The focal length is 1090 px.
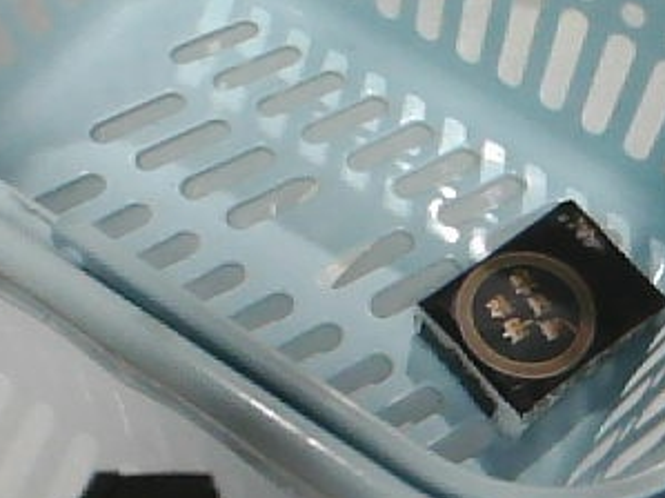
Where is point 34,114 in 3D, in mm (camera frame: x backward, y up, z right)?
(-442, 52, -114)

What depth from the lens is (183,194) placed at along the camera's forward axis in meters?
0.428

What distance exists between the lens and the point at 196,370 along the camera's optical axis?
0.212 meters

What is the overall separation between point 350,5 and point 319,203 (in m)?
0.086

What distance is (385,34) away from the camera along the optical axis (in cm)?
44.8

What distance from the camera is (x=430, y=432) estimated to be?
1.249ft

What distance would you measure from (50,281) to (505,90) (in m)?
0.247

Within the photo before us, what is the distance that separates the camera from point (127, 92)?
1.473 ft

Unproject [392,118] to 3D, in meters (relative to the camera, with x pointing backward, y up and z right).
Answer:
(-0.444, 0.053, 0.024)

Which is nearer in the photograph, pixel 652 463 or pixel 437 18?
pixel 652 463

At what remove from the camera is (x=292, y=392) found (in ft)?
0.684

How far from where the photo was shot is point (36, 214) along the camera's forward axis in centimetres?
23.7

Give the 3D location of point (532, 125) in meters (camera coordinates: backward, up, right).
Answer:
(-0.429, 0.049, 0.079)

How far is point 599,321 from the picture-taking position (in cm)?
37.6

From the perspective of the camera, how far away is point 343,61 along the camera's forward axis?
0.457 m

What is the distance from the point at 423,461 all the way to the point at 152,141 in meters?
0.270

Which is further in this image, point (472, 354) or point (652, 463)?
point (472, 354)

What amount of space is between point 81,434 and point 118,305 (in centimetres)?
18.7

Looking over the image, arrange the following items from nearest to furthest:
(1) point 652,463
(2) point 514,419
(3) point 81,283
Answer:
(1) point 652,463, (3) point 81,283, (2) point 514,419

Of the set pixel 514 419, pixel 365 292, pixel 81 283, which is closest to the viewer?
pixel 81 283

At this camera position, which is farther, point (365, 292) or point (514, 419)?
point (365, 292)

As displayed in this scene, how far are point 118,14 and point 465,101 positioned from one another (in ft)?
0.478

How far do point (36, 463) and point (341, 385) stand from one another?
10.6 centimetres
